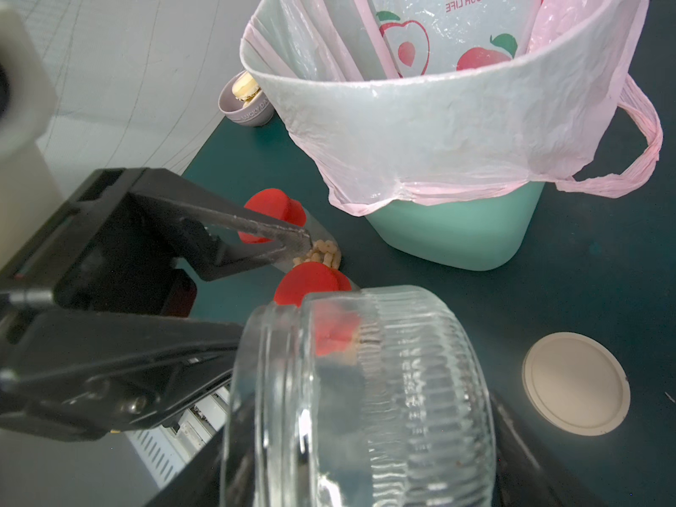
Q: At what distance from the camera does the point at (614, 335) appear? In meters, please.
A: about 0.248 m
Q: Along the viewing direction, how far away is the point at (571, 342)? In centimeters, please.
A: about 25.0 cm
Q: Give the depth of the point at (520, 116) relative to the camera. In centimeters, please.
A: about 11.7 cm
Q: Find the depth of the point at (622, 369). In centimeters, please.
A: about 22.6 cm
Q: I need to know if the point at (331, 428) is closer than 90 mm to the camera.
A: yes
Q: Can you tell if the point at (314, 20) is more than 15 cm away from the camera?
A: yes
